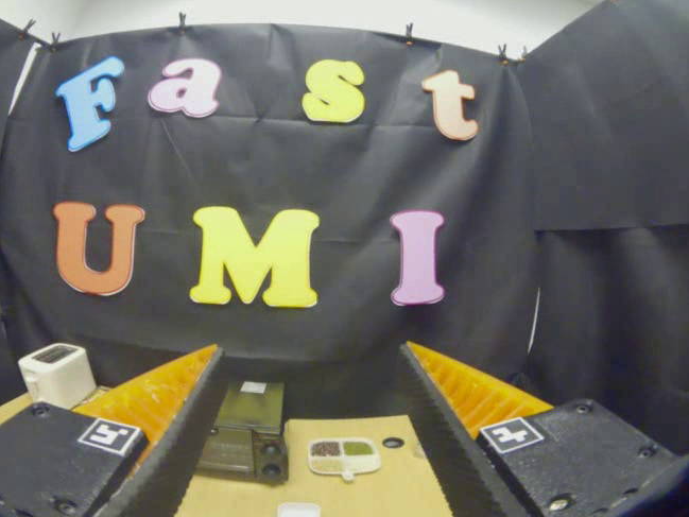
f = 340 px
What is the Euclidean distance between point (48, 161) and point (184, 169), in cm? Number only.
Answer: 51.4
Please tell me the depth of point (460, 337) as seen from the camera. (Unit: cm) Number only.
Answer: 95.1
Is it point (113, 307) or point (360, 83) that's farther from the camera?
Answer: point (360, 83)
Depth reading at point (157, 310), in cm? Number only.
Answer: 82.2
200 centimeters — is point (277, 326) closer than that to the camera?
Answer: Yes.
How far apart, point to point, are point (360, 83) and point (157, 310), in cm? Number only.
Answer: 96.9
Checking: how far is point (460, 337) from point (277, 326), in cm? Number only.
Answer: 52.5
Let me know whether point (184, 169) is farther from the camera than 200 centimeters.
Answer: No.
